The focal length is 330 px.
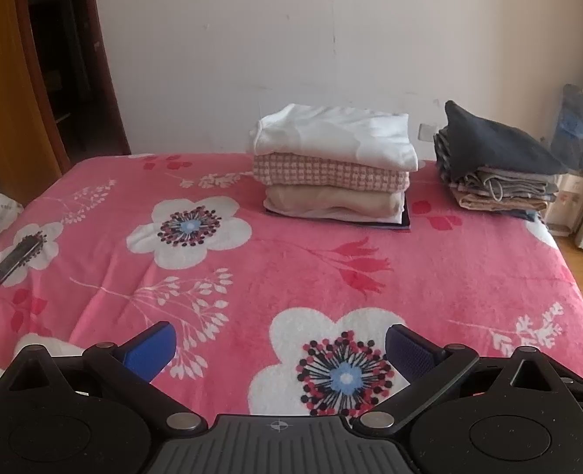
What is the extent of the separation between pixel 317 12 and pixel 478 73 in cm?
73.3

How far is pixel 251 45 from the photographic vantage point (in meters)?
1.263

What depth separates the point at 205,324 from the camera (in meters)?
0.443

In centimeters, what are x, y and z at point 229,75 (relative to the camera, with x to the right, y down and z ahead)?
(-27.7, -74.4, 136.6)

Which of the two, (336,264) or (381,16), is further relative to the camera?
(381,16)

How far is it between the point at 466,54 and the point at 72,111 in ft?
8.618

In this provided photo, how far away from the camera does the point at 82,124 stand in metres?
2.040

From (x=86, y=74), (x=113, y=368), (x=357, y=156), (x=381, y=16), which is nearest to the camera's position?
(x=113, y=368)

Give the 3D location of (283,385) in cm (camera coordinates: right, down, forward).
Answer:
(-0.8, 18.0, 37.3)

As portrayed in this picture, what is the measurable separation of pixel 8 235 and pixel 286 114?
791 millimetres

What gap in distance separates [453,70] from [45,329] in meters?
1.592

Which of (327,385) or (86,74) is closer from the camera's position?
(327,385)

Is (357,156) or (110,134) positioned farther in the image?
(110,134)

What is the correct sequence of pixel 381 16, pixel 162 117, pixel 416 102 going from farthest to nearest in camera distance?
pixel 162 117, pixel 416 102, pixel 381 16

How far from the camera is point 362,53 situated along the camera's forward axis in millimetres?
1209

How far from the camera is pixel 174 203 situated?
690 mm

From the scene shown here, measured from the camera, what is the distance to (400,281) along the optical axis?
495 mm

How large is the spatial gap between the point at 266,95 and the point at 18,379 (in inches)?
59.44

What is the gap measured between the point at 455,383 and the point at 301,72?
1453 millimetres

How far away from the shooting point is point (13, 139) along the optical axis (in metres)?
1.330

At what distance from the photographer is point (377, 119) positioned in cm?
59.4

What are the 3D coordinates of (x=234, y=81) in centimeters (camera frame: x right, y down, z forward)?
(-25.5, -71.6, 138.6)

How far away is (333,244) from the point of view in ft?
1.862
